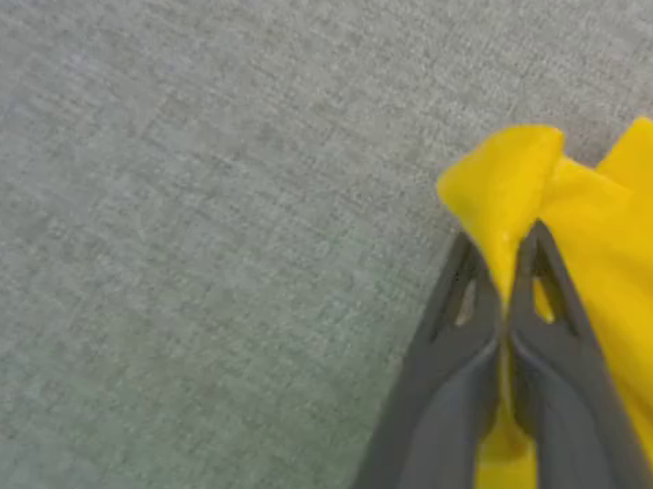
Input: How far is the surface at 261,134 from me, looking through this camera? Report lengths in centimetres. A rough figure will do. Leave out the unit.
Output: 13
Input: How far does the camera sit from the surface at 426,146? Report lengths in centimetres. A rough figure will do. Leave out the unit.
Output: 12
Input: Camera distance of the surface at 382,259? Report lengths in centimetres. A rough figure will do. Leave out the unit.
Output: 12
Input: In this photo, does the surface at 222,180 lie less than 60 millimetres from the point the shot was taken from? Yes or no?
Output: No.
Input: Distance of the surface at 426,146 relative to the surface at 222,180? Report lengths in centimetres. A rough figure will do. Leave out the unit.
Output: 4
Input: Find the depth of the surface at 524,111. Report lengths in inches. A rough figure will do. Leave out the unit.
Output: 5
